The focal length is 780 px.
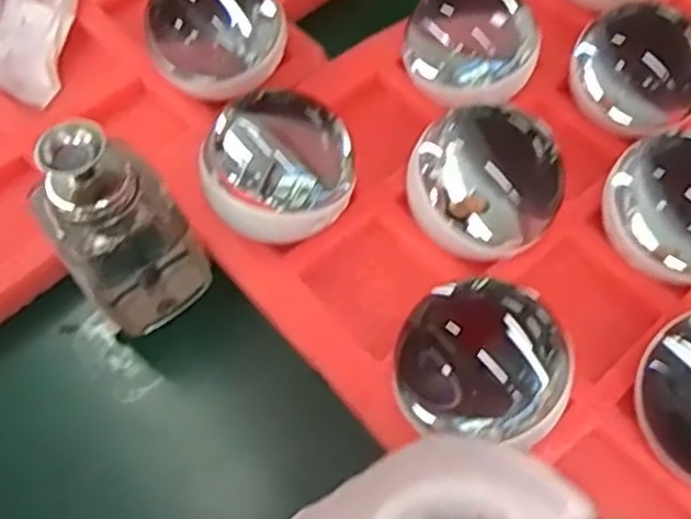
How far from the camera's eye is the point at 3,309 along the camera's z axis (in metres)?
0.426

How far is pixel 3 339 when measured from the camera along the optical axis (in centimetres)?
43.3

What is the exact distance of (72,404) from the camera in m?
0.415

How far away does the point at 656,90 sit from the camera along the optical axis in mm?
418

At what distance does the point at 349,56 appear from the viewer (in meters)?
0.469

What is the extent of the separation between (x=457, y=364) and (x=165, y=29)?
25.0 cm

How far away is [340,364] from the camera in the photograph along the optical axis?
398 mm

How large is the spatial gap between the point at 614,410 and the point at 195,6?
0.998ft

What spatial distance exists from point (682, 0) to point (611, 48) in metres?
0.119

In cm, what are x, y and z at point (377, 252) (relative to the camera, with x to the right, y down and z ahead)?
(1.8, -0.4, 40.9)

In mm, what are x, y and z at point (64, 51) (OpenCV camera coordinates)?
(-172, -130, 491)

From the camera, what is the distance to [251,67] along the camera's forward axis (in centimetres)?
43.5

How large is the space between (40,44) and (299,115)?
193mm

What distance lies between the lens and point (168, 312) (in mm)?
424

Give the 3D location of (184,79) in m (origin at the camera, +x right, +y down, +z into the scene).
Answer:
(-0.088, -0.100, 0.436)

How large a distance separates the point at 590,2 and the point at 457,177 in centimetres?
19.8

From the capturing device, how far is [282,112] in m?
0.396
